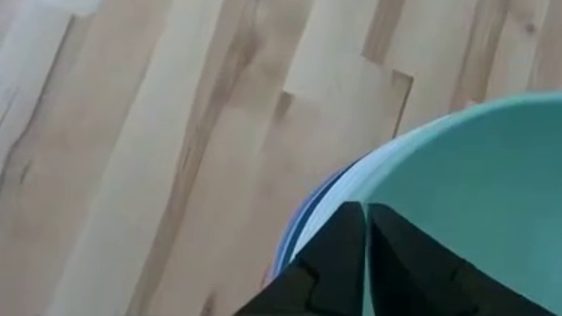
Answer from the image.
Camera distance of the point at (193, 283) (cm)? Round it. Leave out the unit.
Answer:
31
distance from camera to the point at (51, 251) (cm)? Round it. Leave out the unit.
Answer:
31
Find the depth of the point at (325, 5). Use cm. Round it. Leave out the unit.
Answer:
34
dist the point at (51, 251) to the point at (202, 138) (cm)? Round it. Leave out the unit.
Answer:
12
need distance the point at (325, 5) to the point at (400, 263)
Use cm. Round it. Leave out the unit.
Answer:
29
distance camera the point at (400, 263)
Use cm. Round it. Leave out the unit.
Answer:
7
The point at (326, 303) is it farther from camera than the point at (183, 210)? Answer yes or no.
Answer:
No.
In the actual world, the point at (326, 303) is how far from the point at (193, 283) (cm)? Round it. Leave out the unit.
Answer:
26
